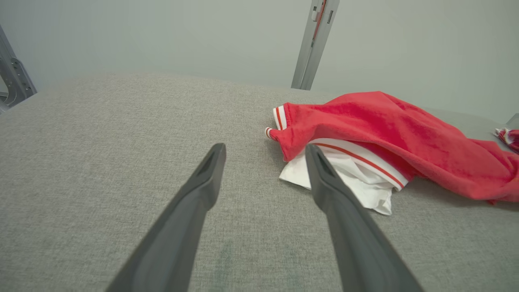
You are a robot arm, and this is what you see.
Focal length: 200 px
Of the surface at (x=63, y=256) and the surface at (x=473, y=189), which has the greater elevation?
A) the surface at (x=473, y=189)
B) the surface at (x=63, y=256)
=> A
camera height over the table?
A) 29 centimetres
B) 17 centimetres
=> B
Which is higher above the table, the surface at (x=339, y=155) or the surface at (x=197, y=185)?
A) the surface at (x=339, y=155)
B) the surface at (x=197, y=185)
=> B
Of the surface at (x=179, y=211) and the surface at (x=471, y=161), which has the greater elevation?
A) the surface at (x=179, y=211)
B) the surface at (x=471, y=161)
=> A
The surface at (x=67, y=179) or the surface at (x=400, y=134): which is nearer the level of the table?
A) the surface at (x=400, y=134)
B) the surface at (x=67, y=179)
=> B
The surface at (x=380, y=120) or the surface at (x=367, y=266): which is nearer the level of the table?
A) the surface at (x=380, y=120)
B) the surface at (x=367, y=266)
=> A
